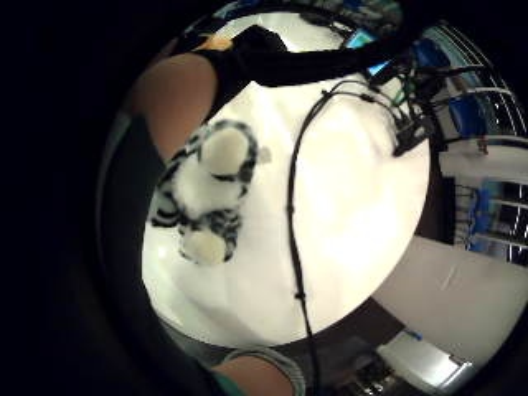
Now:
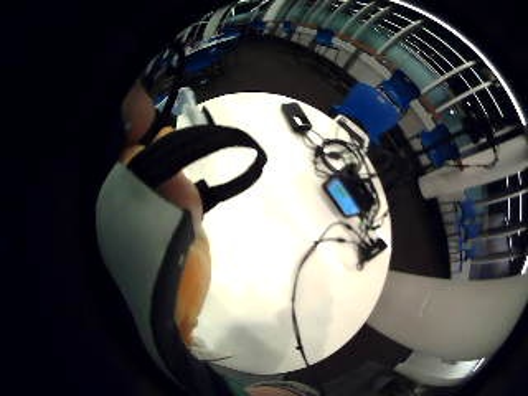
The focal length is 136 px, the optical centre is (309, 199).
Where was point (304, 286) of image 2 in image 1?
[302, 142]
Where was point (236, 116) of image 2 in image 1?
out of view
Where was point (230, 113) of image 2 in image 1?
out of view
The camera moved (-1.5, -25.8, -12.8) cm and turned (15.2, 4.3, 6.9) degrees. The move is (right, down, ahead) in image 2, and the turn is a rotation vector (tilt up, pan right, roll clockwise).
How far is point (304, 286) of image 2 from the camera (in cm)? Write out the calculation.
Same point in image 1: (302, 142)
Lens distortion: too large to triangulate
Depth ≈ 31.4 cm
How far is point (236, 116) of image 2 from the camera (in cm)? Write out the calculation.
Same point in image 1: out of view, so can't triangulate
Depth ≈ 37.5 cm
